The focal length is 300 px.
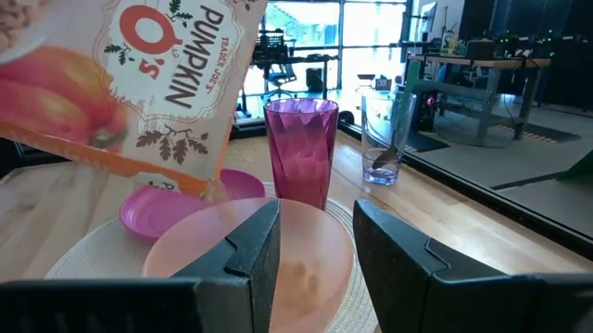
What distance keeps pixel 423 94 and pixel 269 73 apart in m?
2.480

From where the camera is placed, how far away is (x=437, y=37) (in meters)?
3.664

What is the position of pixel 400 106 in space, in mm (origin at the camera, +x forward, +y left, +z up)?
(454, -161, 91)

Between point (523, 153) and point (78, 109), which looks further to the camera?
point (523, 153)

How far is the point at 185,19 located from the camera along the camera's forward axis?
0.739ft

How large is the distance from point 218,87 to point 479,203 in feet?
1.362

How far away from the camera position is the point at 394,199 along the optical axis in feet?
1.522

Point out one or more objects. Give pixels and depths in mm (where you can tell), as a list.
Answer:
- clear glass (384,139)
- bowl (309,268): 300 mm

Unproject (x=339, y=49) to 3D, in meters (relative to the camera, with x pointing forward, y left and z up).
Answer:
(4.807, -0.722, 1.887)

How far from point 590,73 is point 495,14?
1.355 metres

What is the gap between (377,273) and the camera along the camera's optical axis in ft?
0.274

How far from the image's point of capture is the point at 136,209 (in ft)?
1.349

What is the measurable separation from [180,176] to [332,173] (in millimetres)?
374

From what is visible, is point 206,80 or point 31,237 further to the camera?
point 31,237

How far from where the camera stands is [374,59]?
4.849m

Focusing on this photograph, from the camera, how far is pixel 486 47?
287.0cm

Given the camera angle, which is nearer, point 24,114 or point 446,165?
point 24,114

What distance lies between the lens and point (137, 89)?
0.218m
